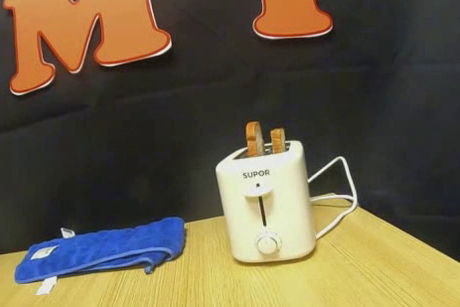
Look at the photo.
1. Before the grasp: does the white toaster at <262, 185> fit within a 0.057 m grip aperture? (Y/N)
N.
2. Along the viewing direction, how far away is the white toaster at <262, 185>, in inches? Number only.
16.0
